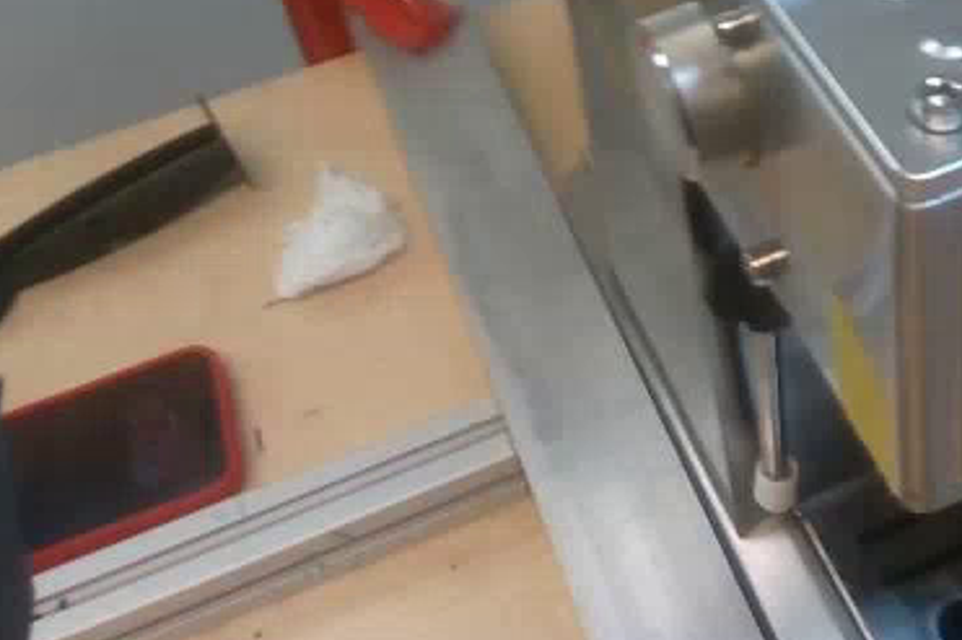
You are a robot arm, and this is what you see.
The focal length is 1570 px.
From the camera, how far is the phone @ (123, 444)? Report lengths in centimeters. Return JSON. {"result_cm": 61.2}
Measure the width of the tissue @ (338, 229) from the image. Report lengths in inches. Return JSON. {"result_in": 1.9}
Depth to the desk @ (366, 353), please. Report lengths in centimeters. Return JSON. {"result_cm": 64.7}
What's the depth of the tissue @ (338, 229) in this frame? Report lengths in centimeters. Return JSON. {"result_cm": 66.1}
